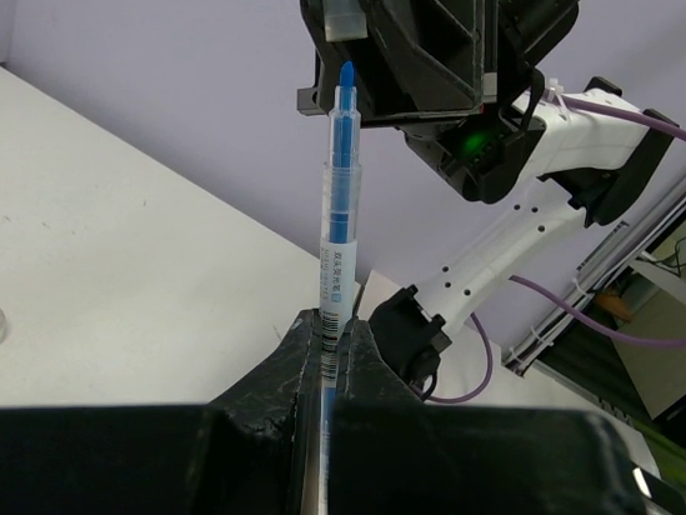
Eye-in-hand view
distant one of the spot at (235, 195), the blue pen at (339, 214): the spot at (235, 195)
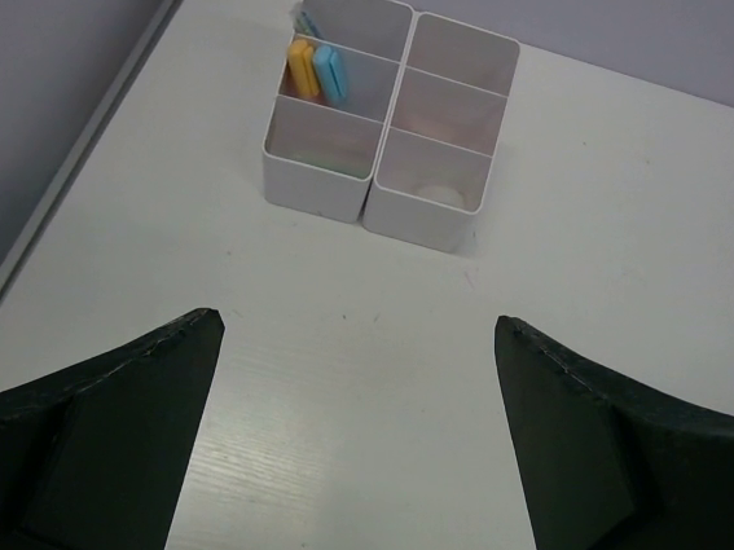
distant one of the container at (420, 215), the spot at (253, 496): the container at (420, 215)
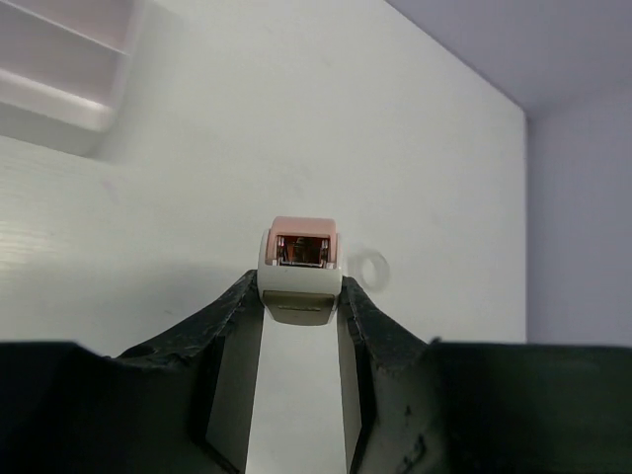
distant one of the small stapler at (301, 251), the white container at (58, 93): the white container
